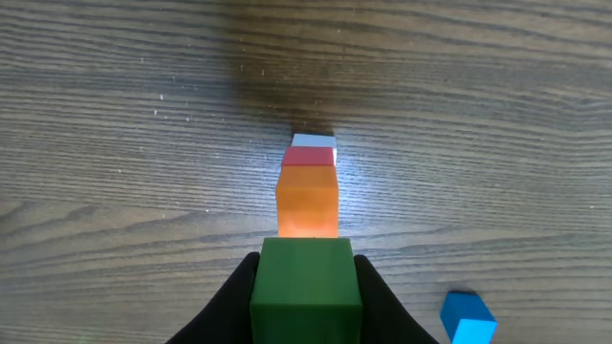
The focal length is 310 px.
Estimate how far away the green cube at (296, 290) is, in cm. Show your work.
True span ≈ 2.7 cm
Edges: (253, 290), (359, 290)
Span in the image = 359 − 253 = 106 px
Depth = focal length × true span / span in the image = 310 × 2.7 / 106 = 7.9 cm
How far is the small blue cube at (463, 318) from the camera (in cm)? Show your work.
True span ≈ 3.6 cm
Edges: (441, 318), (493, 318)
Span in the image = 493 − 441 = 52 px
Depth = focal length × true span / span in the image = 310 × 3.6 / 52 = 21.5 cm
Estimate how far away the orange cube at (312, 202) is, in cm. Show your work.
True span ≈ 2.5 cm
Edges: (276, 202), (338, 202)
Span in the image = 338 − 276 = 62 px
Depth = focal length × true span / span in the image = 310 × 2.5 / 62 = 12.5 cm
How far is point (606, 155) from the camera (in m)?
0.197
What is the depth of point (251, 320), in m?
0.077
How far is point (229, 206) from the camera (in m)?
0.219
